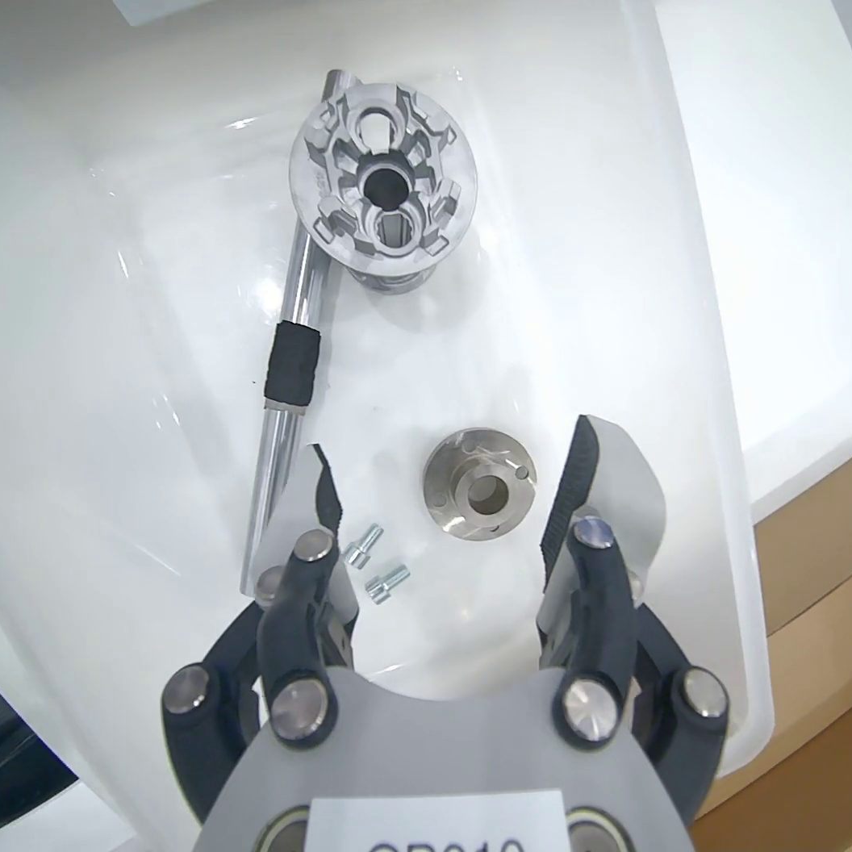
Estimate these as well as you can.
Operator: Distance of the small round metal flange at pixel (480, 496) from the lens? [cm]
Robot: around 19.3 centimeters
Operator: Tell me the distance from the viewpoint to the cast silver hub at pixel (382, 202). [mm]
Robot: around 126 millimeters
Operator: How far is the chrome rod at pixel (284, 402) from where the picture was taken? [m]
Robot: around 0.166 meters
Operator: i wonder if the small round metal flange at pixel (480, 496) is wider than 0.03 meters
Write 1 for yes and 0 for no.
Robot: 1
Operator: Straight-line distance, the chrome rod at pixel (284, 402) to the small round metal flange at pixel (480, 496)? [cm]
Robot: around 10.0 centimeters
